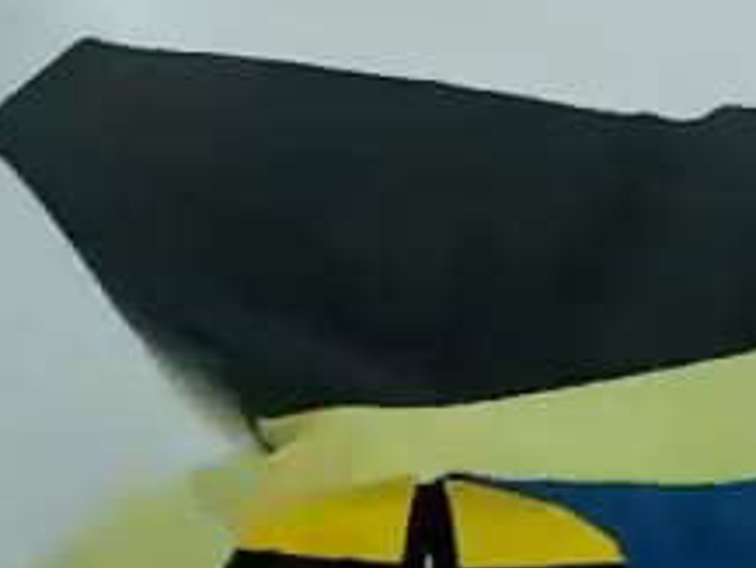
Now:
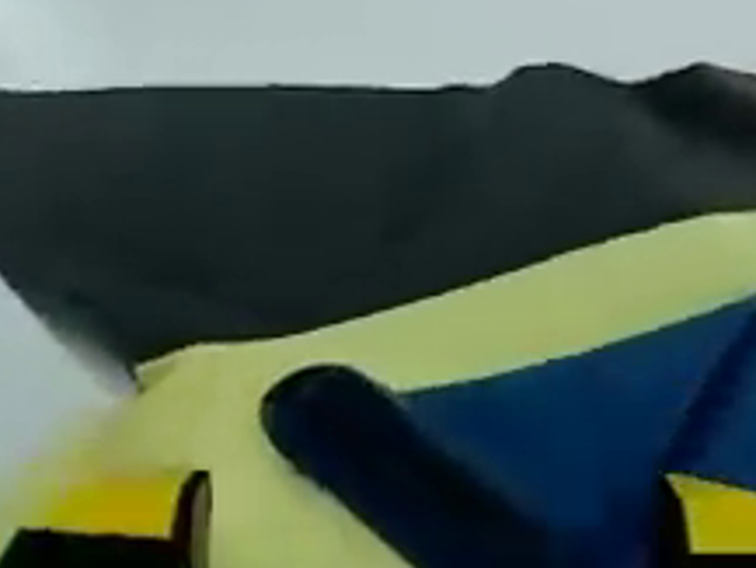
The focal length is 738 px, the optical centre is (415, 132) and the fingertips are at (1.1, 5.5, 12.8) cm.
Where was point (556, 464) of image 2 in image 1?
out of view
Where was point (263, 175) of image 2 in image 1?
[407, 191]
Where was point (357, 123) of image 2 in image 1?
[522, 141]
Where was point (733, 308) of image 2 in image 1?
out of view
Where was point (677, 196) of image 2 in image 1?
out of view
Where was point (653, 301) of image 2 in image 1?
out of view
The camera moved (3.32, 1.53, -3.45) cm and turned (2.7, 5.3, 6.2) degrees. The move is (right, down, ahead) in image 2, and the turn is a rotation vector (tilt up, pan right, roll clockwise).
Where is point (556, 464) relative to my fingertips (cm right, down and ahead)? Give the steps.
Match in image 1: out of view, so can't triangulate
Estimated depth ≈ 13.6 cm
Right of the camera ≈ 2.8 cm
Down from the camera ≈ 6.7 cm
Offset = (right, down, depth) - fingertips = (2.8, 6.7, 13.6) - (1.1, 5.5, 12.8) = (1.7, 1.2, 0.8) cm
Would the fingertips close on that exact spot? maybe
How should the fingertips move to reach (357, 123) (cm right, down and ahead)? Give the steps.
Match in image 1: (522, 141)
Lens distortion: small
Without the rotation = (522, 141) rotated by (-2.7, -5.3, -6.2) degrees = (455, 168)
Shift in x = 455 - 357 = 98 px
Pixels from centre = 455 - 415 = 40 px
Depth = (focal length × move right - pixels from centre × move ahead) / shift = (738 × 3.32 - 40 × (-3.45)) / 98 = (2450.16 - (-138)) / 98 = 2588.16 / 98 = 26.4 cm
Right of the camera = (x - centre x) × depth / focal length = (357 - 415) × 26.4 / 738 = -2.1 cm
Down from the camera = (y - centre y) × depth / focal length = (123 - 132) × 26.4 / 738 = -0.3 cm
Offset = (right, down, depth) - fingertips = (-2.1, -0.3, 26.4) - (1.1, 5.5, 12.8) = (-3.2, -5.8, 13.6) cm
Would the fingertips close on that exact spot? no
